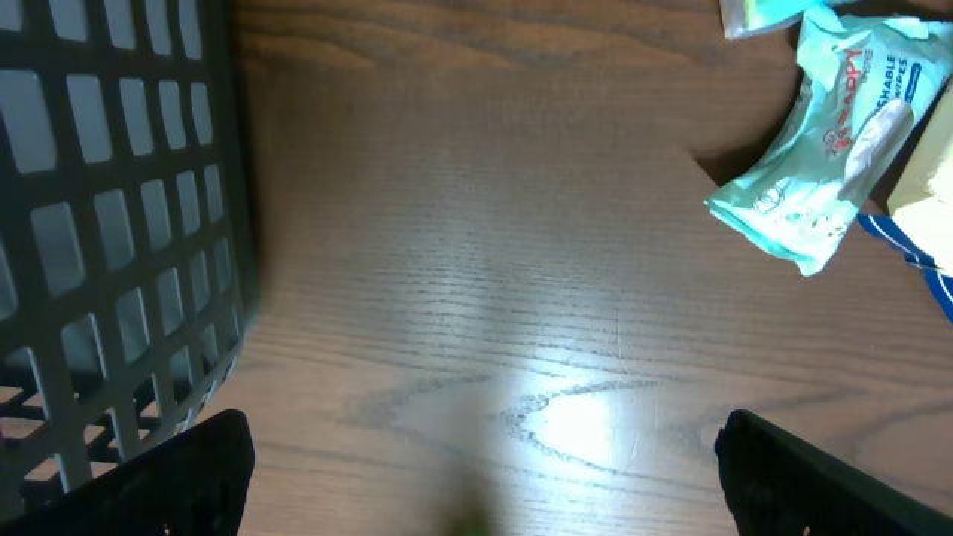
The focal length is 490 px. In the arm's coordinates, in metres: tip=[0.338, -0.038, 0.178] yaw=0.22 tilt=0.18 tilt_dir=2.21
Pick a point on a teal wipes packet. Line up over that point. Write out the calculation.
Teal wipes packet: pixel (874, 61)
Where the gripper would land: (503, 232)
Error right in the image ≈ 0.153 m
Error up in the image ≈ 0.087 m
Image right, in the arm's axes = (cos(yaw), sin(yaw)) = (cos(0.22), sin(0.22)) = (0.976, 0.218)
Image up, in the arm's axes = (-sin(yaw), cos(yaw)) = (-0.218, 0.976)
Move = error right × image right + error up × image up = 0.153 × (0.976, 0.218) + 0.087 × (-0.218, 0.976) = (0.130, 0.118) m
Goal = tip + move = (0.338, -0.038) + (0.130, 0.118) = (0.468, 0.080) m
Distance to move = √(0.130² + 0.118²) = 0.176 m
Lined up to begin with (within 0.02 m)? 0.176 ≥ 0.02, so no
